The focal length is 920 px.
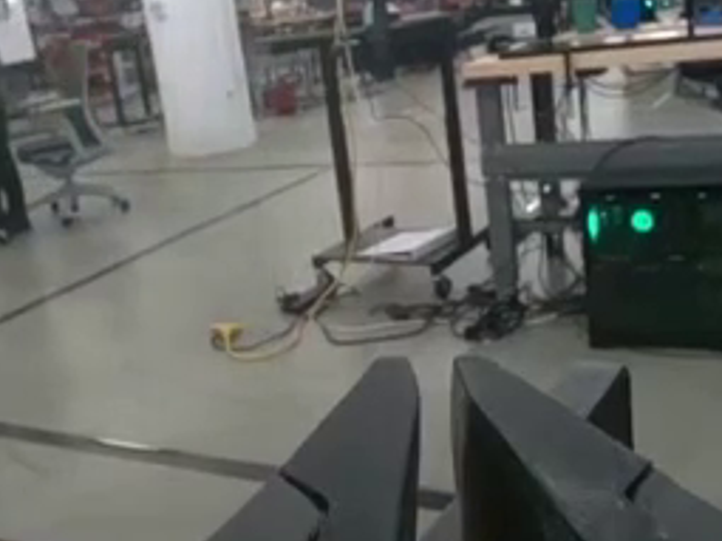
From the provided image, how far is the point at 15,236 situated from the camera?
15.764 ft

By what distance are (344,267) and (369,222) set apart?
299 mm

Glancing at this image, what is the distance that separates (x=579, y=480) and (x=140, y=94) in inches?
213.17

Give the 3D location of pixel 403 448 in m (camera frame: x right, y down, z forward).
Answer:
(0.003, 0.015, 0.077)

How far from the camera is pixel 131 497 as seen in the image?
220.1 cm

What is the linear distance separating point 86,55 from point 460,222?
2.713m

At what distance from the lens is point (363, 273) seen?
3559mm

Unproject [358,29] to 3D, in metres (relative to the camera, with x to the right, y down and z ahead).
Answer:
(-0.011, -0.807, 3.055)

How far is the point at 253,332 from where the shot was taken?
311.3 cm

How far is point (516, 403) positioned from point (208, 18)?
5123 millimetres

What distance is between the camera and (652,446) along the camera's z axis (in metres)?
2.104

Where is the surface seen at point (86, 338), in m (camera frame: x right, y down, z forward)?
(-0.976, 0.239, 3.259)

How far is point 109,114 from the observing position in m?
5.205

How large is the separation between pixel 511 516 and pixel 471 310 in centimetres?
296.9

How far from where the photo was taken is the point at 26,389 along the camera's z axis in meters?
2.906

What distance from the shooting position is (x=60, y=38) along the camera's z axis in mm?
4999

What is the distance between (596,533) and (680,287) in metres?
2.642

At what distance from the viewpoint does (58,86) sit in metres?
5.033
